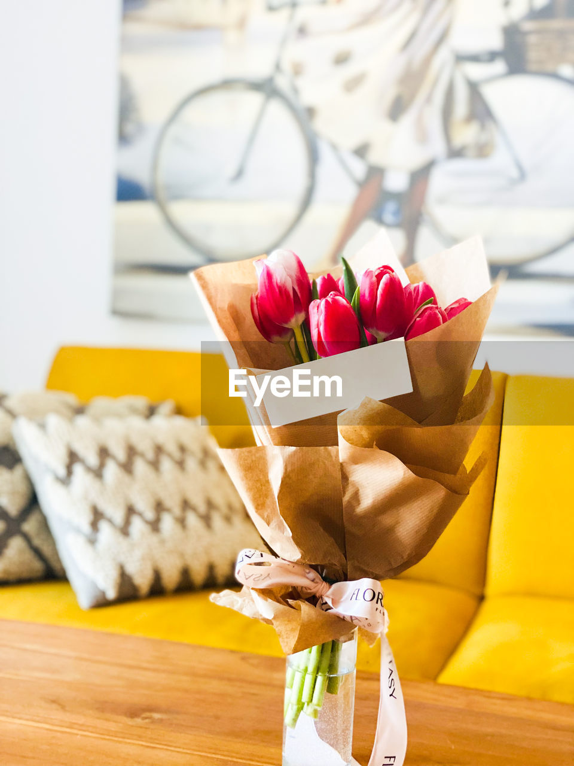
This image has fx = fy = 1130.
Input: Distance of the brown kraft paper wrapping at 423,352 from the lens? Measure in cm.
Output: roughly 103.5 cm
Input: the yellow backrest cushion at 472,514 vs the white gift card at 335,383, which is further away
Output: the yellow backrest cushion
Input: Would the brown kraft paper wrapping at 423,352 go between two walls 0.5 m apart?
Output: yep
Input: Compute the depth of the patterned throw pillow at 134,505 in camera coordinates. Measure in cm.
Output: roughly 198.9 cm
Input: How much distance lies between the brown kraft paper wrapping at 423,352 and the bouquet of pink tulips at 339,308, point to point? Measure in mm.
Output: roughly 86 mm
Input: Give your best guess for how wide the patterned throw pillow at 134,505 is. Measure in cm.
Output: roughly 44.9 cm
